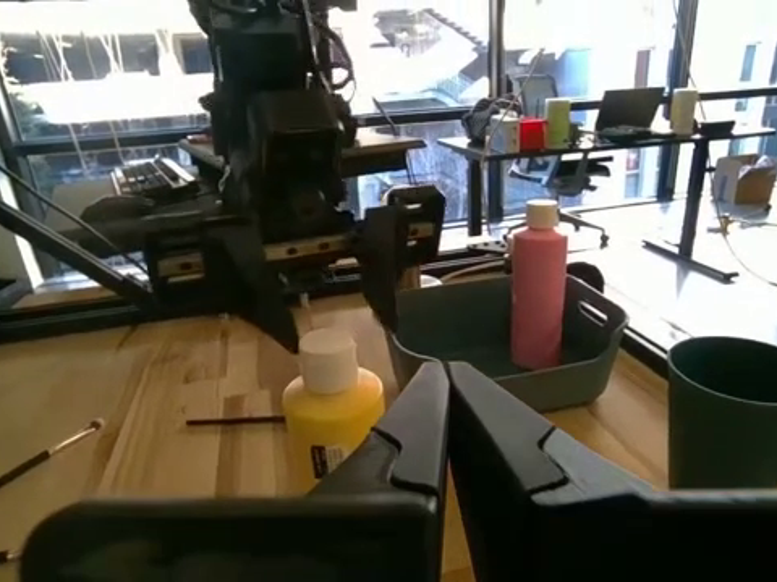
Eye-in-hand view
**If a banner gradually covered the image from the bottom up, which of the yellow bottle at <334, 404> or the pink bottle at <539, 243> would be hidden first?**
the yellow bottle

**Should a gripper that must stay clear of the yellow bottle at <334, 404> avoid moving left from the pink bottle at <539, 243>, as seen by the camera?**
yes

**If this photo were rotated a quarter turn anticlockwise, which part would the pink bottle at <539, 243> end up in, top or bottom?**
top

**Suppose the yellow bottle at <334, 404> stays put and the gripper edges left from the camera's view. Does the gap between them shrink?**
yes

